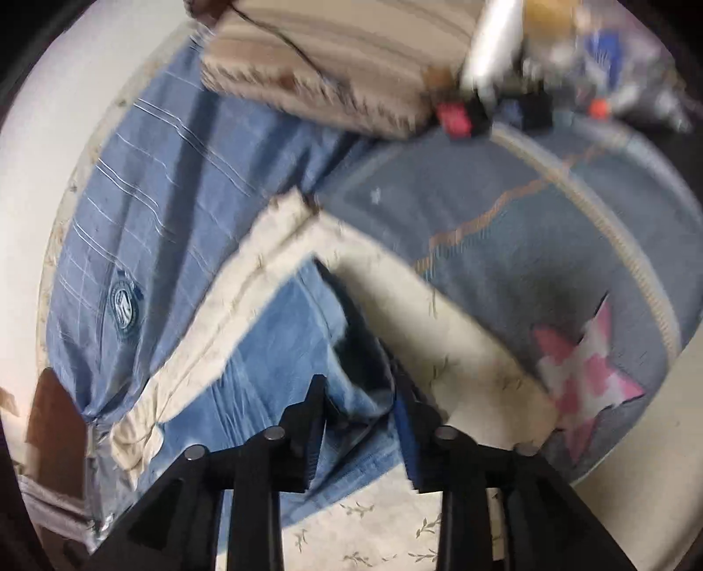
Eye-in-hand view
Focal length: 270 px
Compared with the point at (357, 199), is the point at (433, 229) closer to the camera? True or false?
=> true
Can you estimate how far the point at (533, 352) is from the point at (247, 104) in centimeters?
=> 50.0 centimetres
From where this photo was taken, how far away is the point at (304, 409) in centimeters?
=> 9.7 centimetres
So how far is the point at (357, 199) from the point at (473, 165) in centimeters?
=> 12.9 centimetres
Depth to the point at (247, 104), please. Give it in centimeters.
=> 32.3 centimetres
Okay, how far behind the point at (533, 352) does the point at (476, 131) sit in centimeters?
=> 9.9 centimetres
